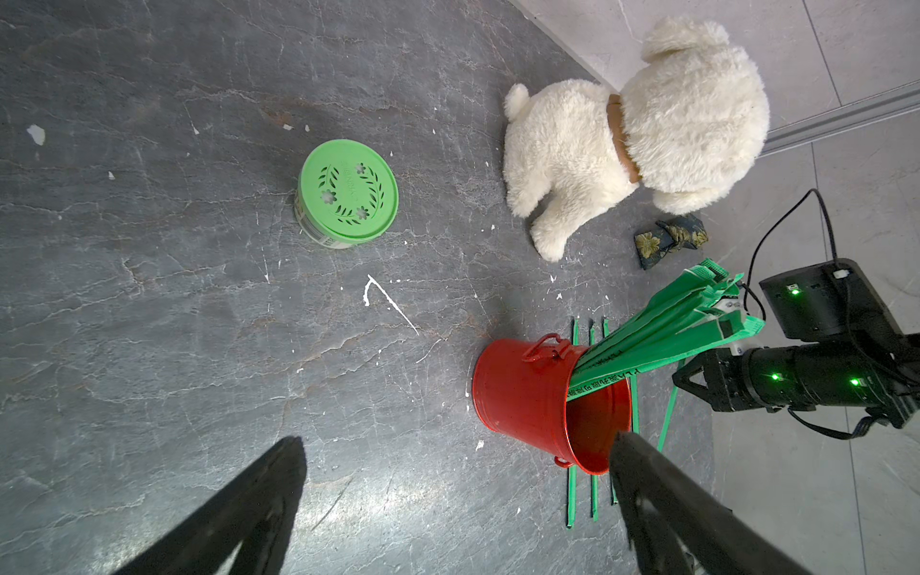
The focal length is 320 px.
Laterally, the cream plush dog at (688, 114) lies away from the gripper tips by nineteen centimetres right.
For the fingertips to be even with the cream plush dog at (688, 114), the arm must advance twenty-three centimetres.
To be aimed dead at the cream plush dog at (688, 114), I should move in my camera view up.
